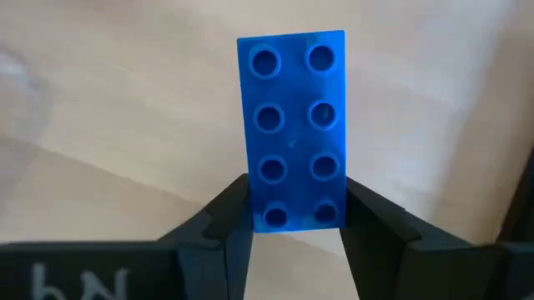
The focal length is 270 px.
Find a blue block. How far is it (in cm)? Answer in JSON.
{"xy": [292, 63], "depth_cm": 7.9}
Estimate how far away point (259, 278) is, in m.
0.142
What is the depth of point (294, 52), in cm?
7.8
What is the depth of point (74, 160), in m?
0.142
